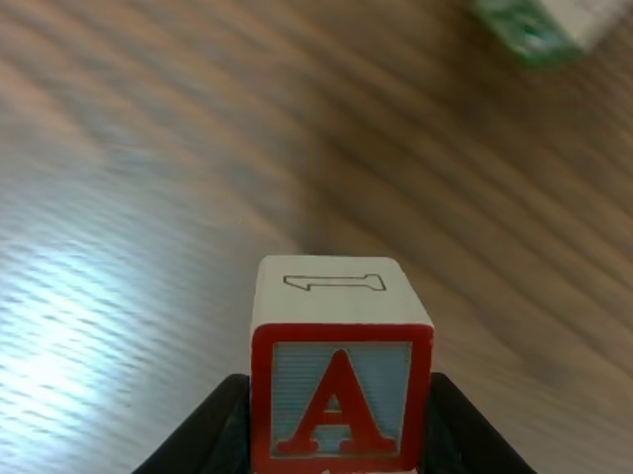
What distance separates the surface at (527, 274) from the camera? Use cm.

18.1 cm

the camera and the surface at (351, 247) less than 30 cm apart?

yep

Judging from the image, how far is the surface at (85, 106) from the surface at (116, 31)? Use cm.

2.5 cm

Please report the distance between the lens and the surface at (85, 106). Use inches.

6.0 in

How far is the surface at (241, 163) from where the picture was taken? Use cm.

16.2 cm

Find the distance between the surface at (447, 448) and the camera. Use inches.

2.8 in

